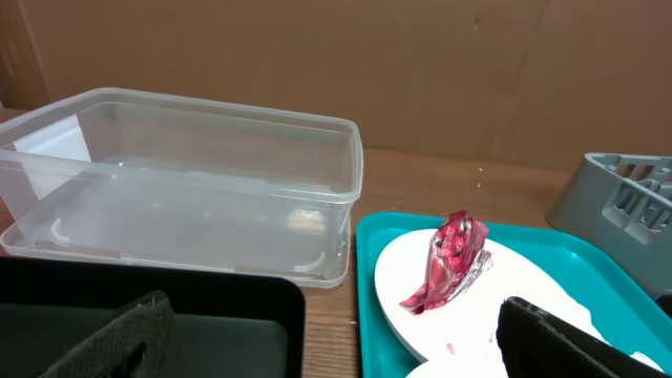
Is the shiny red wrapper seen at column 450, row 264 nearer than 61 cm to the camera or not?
Yes
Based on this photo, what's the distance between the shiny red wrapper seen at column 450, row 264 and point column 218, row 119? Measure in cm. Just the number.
31.1
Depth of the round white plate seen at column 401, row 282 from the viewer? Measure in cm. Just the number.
32.5
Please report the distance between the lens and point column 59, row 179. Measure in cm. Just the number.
27.4
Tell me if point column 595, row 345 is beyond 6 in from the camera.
No
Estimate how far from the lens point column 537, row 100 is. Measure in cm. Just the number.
58.8
